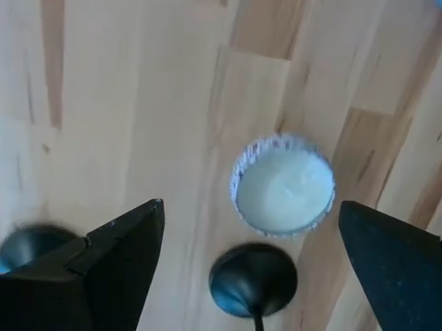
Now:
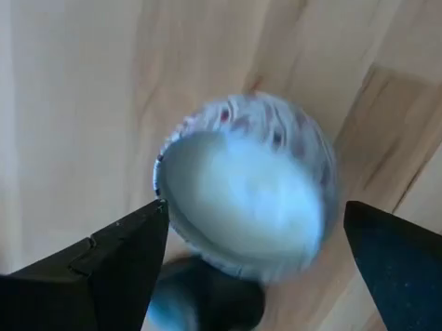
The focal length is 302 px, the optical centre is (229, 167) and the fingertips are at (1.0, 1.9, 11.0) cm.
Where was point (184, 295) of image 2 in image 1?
[239, 275]
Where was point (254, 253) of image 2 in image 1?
[295, 227]
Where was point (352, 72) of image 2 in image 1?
[338, 113]
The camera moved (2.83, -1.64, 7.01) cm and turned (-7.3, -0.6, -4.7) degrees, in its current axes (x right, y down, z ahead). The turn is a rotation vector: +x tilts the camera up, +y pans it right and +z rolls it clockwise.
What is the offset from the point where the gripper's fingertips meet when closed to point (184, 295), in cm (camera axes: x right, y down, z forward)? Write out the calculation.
In image 1: (239, 275)
Lens distortion: small
Corrected for the turn = (239, 275) rotated by (7.3, 0.6, 4.7) degrees = (235, 234)
Disparity in y = 234 - 295 = -61 px
Pixels from centre = 234 - 167 = 67 px
Depth = (focal length · move down - pixels from centre · move ahead) / disparity = (302 · (-1.64) - 67 · 7.01) / (-61) = (-495.28 - 469.67) / (-61) = -964.95 / (-61) = 15.8 cm
Right of the camera = (x - centre x) · depth / focal length = (184 - 229) · 15.8 / 302 = -2.4 cm
Down from the camera = (y - centre y) · depth / focal length = (295 - 167) · 15.8 / 302 = 6.7 cm
Offset = (right, down, depth) - fingertips = (-2.4, 6.7, 15.8) - (1.0, 1.9, 11.0) = (-3.4, 4.8, 4.8) cm
Would the fingertips close on that exact spot? no
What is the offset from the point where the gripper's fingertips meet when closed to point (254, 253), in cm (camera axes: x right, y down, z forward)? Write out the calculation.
In image 1: (295, 227)
Lens distortion: small
Corrected for the turn = (295, 227) rotated by (7.3, 0.6, 4.7) degrees = (294, 193)
Disparity in y = 193 - 253 = -60 px
Pixels from centre = 193 - 167 = 26 px
Depth = (focal length · move down - pixels from centre · move ahead) / disparity = (302 · (-1.64) - 26 · 7.01) / (-60) = (-495.28 - 182.26) / (-60) = -677.54 / (-60) = 11.3 cm
Right of the camera = (x - centre x) · depth / focal length = (254 - 229) · 11.3 / 302 = 0.9 cm
Down from the camera = (y - centre y) · depth / focal length = (253 - 167) · 11.3 / 302 = 3.2 cm
Offset = (right, down, depth) - fingertips = (0.9, 3.2, 11.3) - (1.0, 1.9, 11.0) = (-0.1, 1.3, 0.3) cm
Would the fingertips close on that exact spot? maybe
